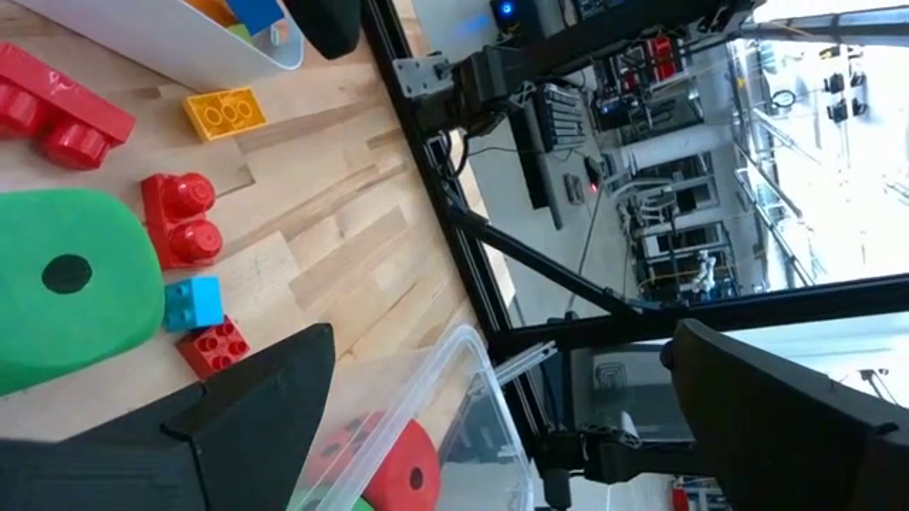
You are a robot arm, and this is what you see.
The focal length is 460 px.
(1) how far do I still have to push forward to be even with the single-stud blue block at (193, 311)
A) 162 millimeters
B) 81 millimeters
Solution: A
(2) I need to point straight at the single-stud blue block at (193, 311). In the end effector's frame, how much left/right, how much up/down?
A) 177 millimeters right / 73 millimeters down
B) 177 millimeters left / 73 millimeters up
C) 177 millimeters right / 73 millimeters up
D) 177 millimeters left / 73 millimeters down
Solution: D
